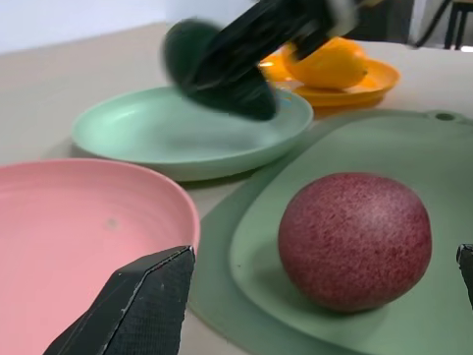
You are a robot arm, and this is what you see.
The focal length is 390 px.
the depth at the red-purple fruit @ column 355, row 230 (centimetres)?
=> 14
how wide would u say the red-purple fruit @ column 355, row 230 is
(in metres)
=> 0.06
